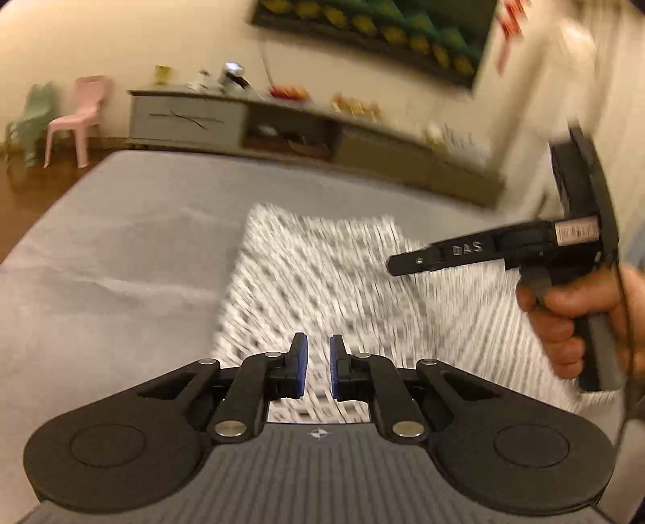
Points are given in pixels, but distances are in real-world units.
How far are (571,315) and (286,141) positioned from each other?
5.212 ft

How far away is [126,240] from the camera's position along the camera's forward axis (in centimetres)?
25.8

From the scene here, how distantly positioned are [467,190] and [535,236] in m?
1.766

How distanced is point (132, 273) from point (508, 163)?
2.207m

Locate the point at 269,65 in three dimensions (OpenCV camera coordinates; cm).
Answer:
(-29.2, -120.4, 142.5)

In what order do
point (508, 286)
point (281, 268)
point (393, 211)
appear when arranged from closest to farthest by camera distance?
point (281, 268) < point (508, 286) < point (393, 211)

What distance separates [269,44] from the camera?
1.340 m

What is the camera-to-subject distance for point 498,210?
1800 mm

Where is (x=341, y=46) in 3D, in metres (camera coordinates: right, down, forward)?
(0.122, -1.321, 1.393)

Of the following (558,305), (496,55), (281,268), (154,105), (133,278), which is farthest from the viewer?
(496,55)

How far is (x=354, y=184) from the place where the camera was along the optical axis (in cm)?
51.1

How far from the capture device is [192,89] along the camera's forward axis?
1242 mm

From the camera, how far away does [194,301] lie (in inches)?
8.92

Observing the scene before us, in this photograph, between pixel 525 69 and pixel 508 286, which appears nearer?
pixel 508 286

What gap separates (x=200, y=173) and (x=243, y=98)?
3.666 feet

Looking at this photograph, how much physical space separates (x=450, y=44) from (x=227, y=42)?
130.8cm

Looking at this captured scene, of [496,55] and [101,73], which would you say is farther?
[496,55]

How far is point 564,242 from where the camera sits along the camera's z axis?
0.143 m

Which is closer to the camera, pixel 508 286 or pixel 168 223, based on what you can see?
pixel 168 223

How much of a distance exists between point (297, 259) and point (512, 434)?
0.827ft

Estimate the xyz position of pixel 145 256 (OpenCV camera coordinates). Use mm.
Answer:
(-161, -18, 248)

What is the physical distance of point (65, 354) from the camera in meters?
0.151

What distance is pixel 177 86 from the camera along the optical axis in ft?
4.207
